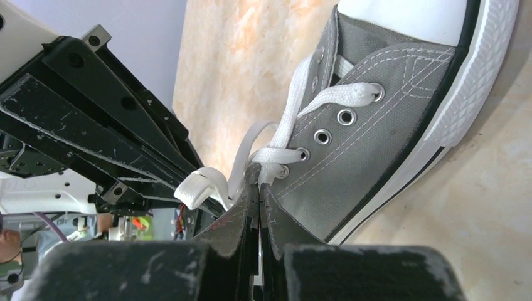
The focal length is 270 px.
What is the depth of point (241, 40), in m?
0.34
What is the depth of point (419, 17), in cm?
10.7
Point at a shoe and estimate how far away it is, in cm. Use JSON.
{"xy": [388, 92], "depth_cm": 11.8}
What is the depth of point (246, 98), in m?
0.33
